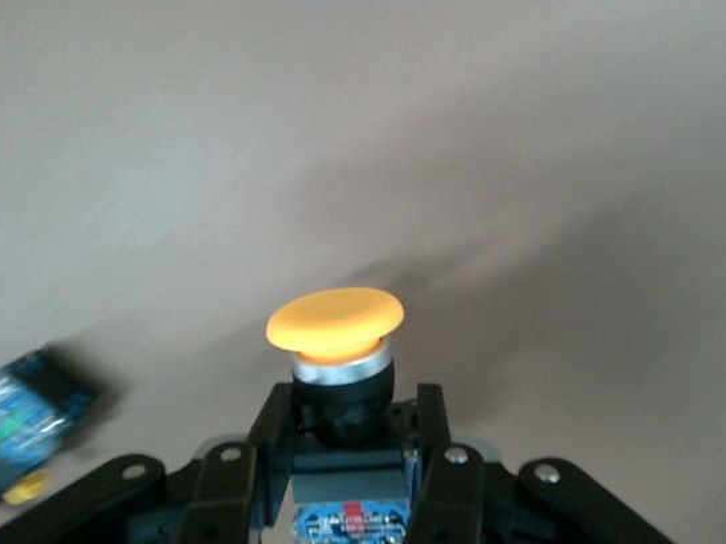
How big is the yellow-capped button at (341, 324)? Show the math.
Physical size ≈ 3.7 cm
Endpoints: (268, 337), (403, 315)
Size in pixels = √((403 − 268)² + (337 − 315)²) = 137 px
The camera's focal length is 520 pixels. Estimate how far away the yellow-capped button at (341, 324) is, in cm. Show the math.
Distance = focal length × physical size ÷ size in pixels = 520 × 3.7 ÷ 137 = 14.0 cm
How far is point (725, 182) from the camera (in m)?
0.211
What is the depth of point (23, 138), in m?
0.207
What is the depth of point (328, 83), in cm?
20.5
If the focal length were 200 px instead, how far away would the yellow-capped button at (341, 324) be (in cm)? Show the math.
Distance = focal length × physical size ÷ size in pixels = 200 × 3.7 ÷ 137 = 5.4 cm
